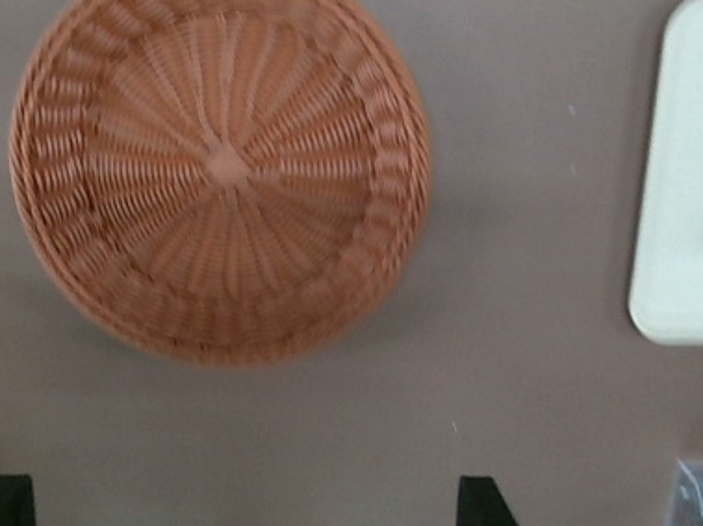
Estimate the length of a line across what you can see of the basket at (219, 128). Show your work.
Real size ~ 29.1 cm
Edge pixels: (12, 156), (429, 156)
Size in the image = 429 - 12 = 417 px
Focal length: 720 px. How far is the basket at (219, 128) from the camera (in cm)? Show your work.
Depth = focal length * real size / size in the image = 720 * 29.1 / 417 = 50.2 cm
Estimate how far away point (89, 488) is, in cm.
64.1
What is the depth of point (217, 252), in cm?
56.3
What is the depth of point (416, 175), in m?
0.50
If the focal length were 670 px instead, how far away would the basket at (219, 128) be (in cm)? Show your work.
Depth = focal length * real size / size in the image = 670 * 29.1 / 417 = 46.8 cm
